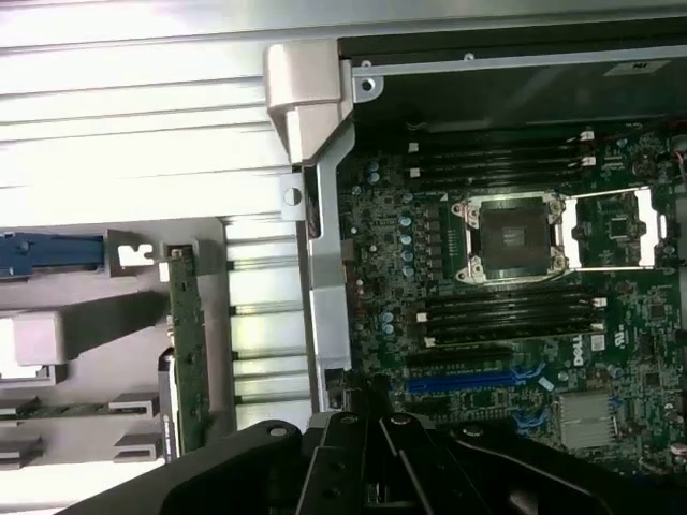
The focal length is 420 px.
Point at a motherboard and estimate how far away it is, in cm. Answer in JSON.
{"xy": [511, 260], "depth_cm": 35.4}
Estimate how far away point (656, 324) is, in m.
0.36
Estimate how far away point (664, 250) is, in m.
0.36
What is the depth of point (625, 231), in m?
0.36
